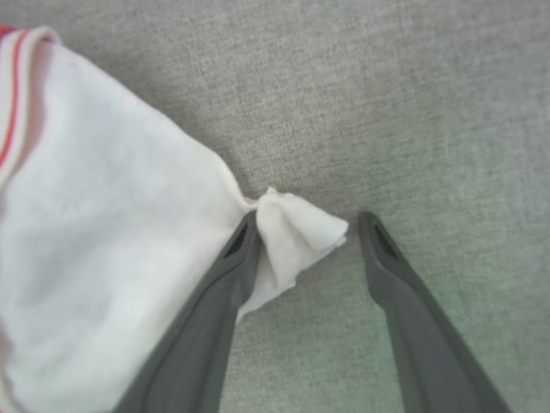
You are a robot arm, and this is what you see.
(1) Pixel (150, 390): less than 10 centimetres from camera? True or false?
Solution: true
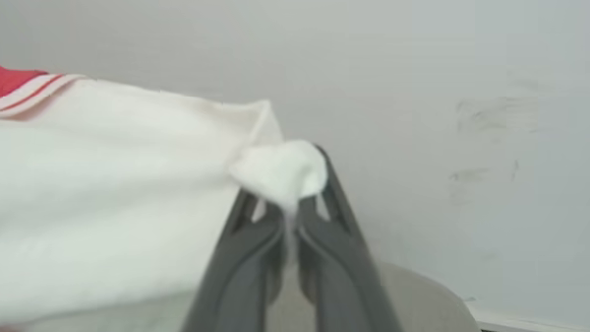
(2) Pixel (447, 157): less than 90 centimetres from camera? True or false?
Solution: true
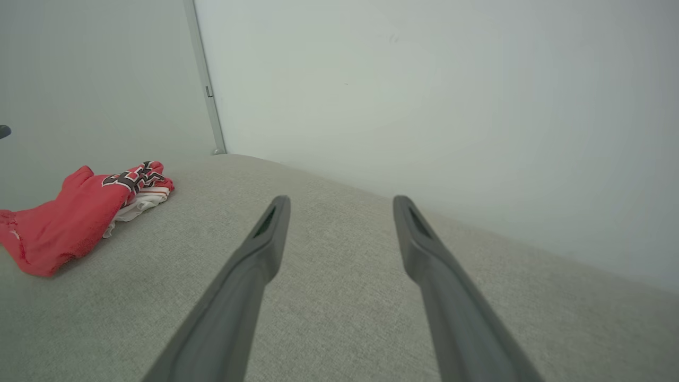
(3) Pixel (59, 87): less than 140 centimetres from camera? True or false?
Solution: true
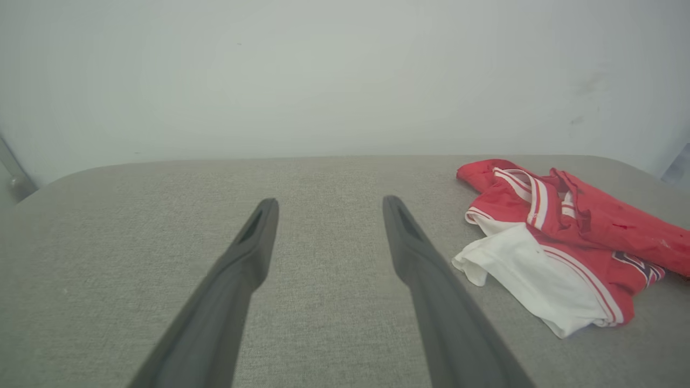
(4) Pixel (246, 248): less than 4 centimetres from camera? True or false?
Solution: false
